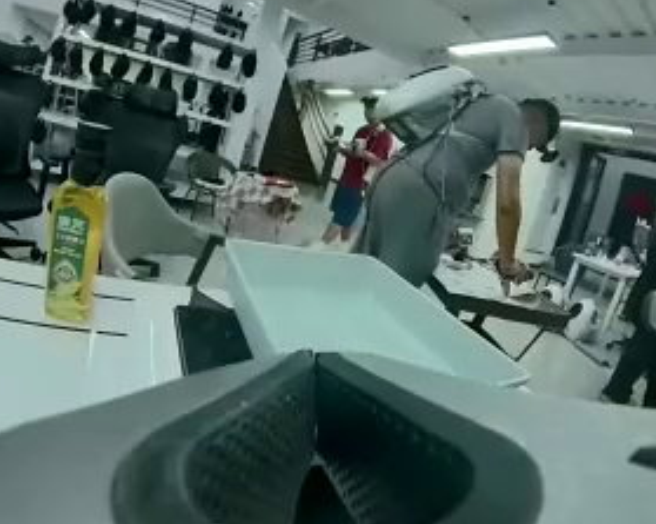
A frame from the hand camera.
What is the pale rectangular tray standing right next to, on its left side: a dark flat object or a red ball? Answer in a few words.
A dark flat object

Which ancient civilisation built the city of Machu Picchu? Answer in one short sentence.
Machu Picchu was built by the Inca.

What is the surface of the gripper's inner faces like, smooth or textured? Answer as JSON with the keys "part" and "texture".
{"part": "gripper inner faces", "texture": "textured, with a pattern of small bumps or dimples"}

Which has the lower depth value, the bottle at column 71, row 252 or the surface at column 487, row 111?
bottle at column 71, row 252

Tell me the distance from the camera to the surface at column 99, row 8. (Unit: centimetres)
216.3

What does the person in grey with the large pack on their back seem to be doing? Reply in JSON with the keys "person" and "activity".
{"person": "person in grey with a large pack on their back", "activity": "leaning over a table and working with their hands"}

